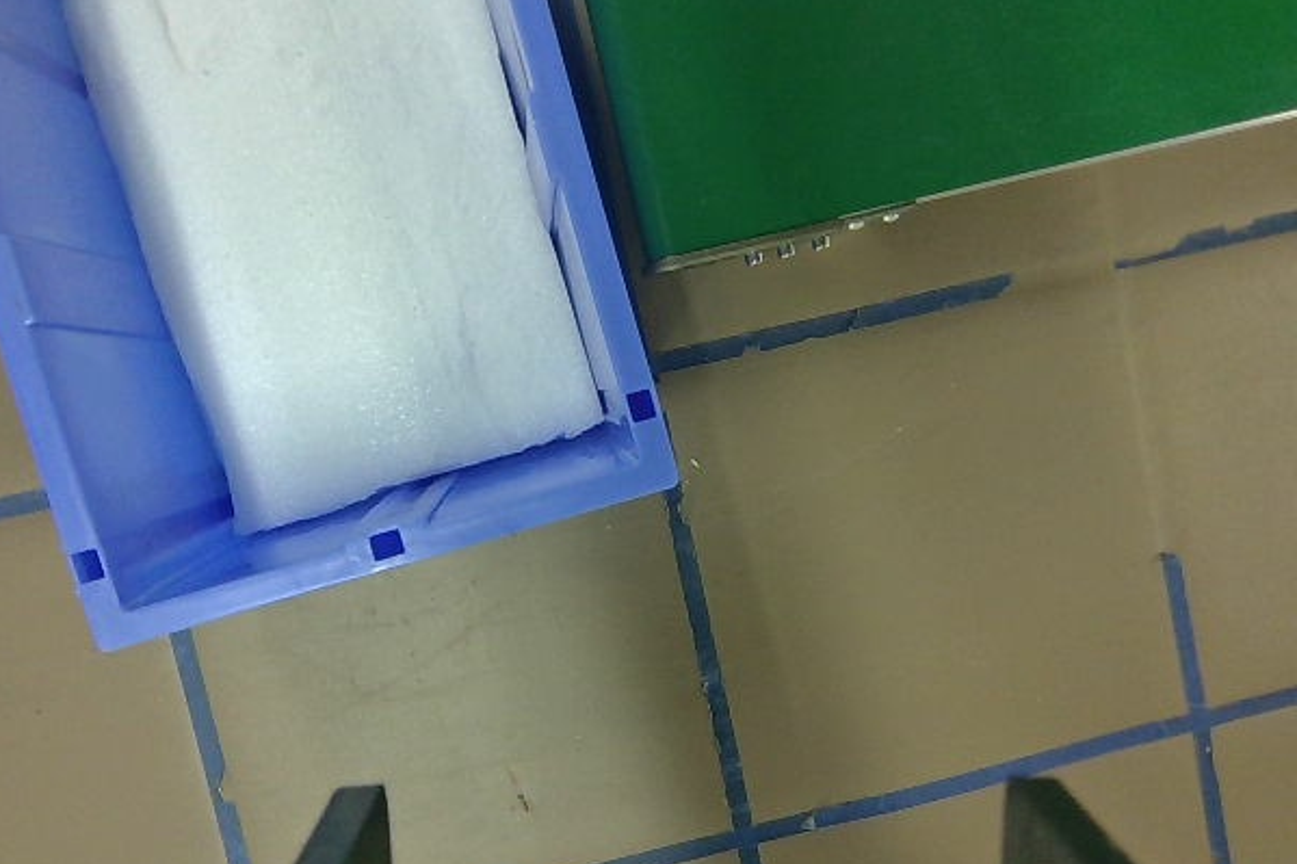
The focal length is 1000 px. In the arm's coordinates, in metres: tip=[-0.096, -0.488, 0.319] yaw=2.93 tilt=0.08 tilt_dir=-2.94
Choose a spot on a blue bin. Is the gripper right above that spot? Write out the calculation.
Blue bin: pixel (111, 410)
Going straight down, the gripper lands at: (588, 517)
Gap right in the picture ~ -0.177 m
Gap up in the picture ~ 0.056 m
Picture right, in the arm's axes = (cos(yaw), sin(yaw)) = (cos(2.93), sin(2.93)) = (-0.978, 0.210)
Picture up, in the arm's axes = (-sin(yaw), cos(yaw)) = (-0.210, -0.978)
Move = gap right * picture right + gap up * picture up = -0.177 * (-0.978, 0.210) + 0.056 * (-0.210, -0.978) = (0.161, -0.092) m
Goal = tip + move = (-0.096, -0.488) + (0.161, -0.092) = (0.065, -0.580) m
Length of the move = sqrt(0.161**2 + (-0.092)**2) = 0.185 m
Lined up (within 0.02 m)? 0.185 >= 0.02, so no
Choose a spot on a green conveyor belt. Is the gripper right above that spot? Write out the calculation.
Green conveyor belt: pixel (808, 72)
Going straight down, the gripper lands at: (588, 517)
Gap right in the picture ~ 0.086 m
Gap up in the picture ~ 0.187 m
Picture right, in the arm's axes = (cos(yaw), sin(yaw)) = (cos(2.93), sin(2.93)) = (-0.978, 0.210)
Picture up, in the arm's axes = (-sin(yaw), cos(yaw)) = (-0.210, -0.978)
Move = gap right * picture right + gap up * picture up = 0.086 * (-0.978, 0.210) + 0.187 * (-0.210, -0.978) = (-0.123, -0.165) m
Goal = tip + move = (-0.096, -0.488) + (-0.123, -0.165) = (-0.219, -0.653) m
Length of the move = sqrt((-0.123)**2 + (-0.165)**2) = 0.206 m
Lined up (within 0.02 m)? 0.206 >= 0.02, so no
